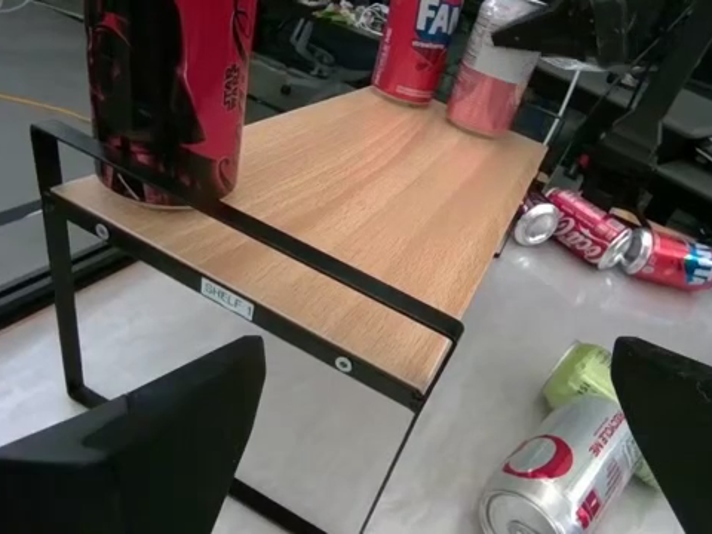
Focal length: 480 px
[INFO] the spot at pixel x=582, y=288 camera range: 58 cm
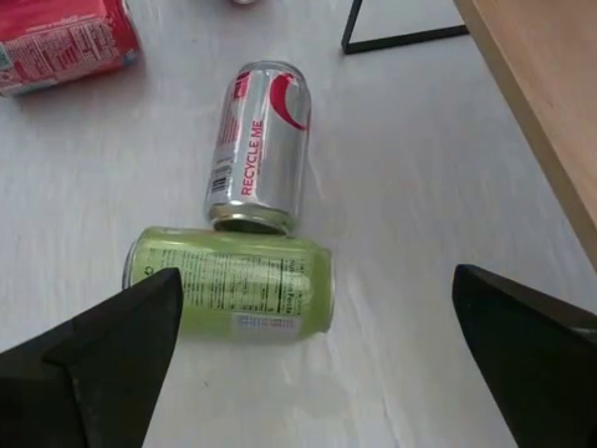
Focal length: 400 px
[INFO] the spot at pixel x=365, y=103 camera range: 35 cm
